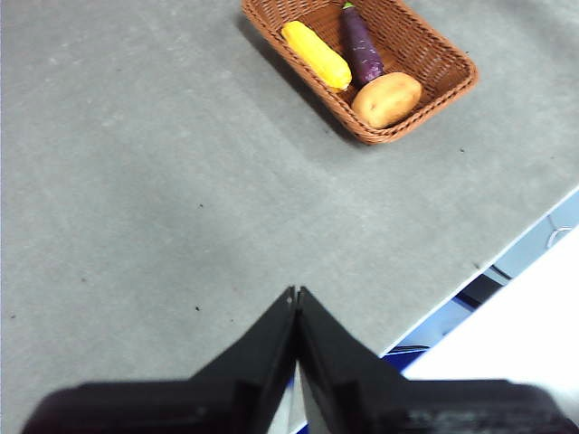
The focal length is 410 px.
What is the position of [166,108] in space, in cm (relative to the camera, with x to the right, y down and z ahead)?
(-16.7, -14.0, 53.1)

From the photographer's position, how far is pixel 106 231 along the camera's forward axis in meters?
0.456

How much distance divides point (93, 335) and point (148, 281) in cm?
7.2

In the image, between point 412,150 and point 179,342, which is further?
point 412,150

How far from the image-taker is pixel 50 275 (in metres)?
0.431

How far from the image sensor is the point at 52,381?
1.275 feet

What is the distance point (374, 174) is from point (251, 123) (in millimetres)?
169

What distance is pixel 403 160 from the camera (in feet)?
1.711

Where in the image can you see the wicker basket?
(418, 56)

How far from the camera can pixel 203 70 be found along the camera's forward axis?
56.2 centimetres

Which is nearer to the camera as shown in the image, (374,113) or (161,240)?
(161,240)

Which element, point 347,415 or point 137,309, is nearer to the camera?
point 347,415

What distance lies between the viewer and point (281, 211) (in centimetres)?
48.0

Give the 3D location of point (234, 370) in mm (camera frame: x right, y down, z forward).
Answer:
(-12, 30, 82)

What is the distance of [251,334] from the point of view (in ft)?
0.319

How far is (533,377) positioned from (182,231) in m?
0.408

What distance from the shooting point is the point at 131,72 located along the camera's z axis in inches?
21.73

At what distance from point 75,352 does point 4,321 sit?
3.17 inches
